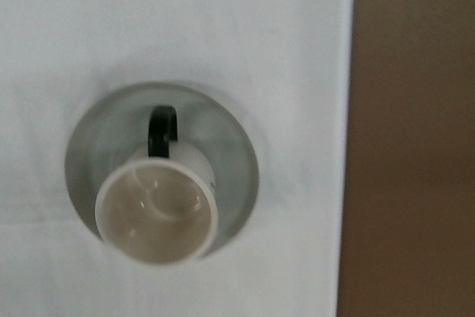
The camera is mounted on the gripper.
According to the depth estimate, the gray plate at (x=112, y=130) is 0.367 m from the camera.
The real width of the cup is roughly 0.087 m.
